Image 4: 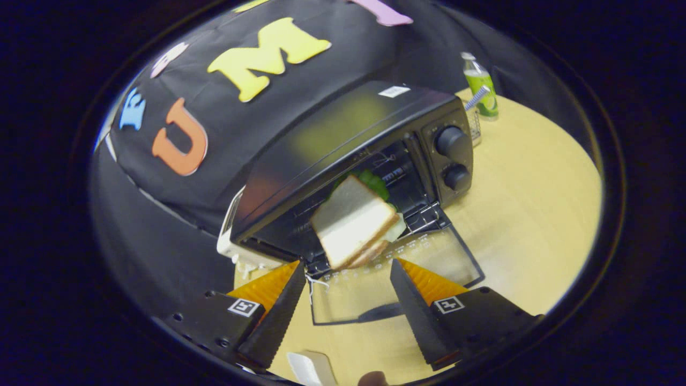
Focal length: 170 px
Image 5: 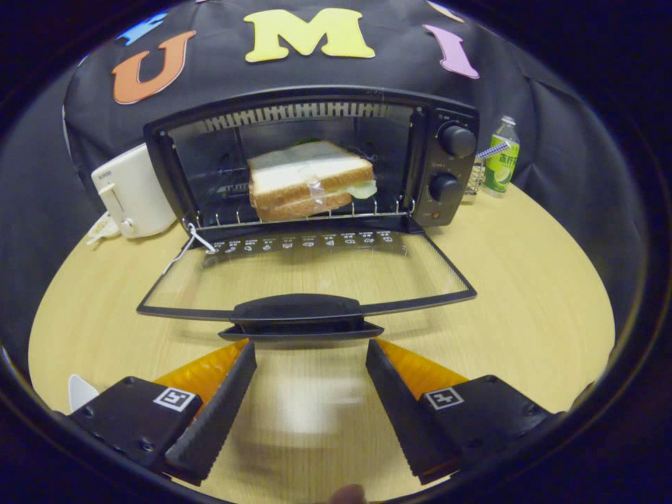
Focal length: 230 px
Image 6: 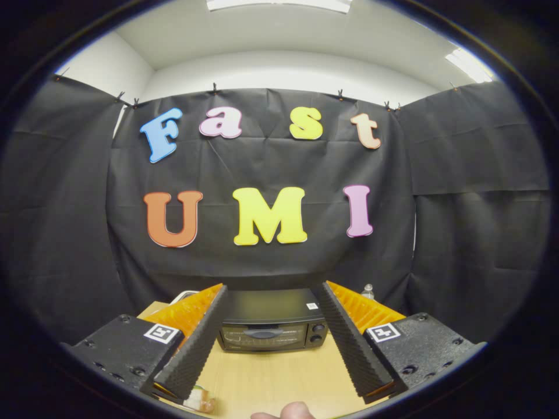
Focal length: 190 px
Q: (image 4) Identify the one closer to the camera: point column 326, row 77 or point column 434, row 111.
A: point column 434, row 111
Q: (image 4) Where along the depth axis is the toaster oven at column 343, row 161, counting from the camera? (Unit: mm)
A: about 140 millimeters
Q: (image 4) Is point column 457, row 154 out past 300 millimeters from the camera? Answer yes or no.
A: no
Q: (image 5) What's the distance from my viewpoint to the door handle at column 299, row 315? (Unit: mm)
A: about 143 millimeters
